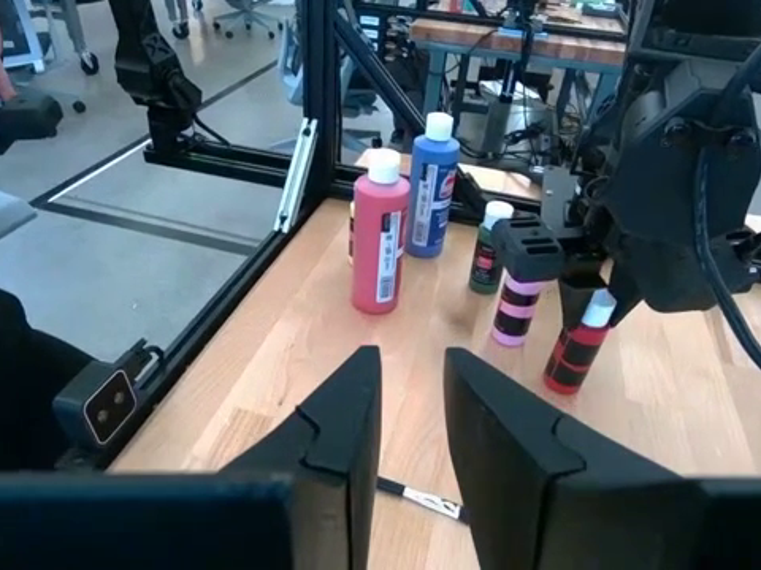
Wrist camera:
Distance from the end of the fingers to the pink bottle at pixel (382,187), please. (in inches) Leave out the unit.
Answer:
14.1
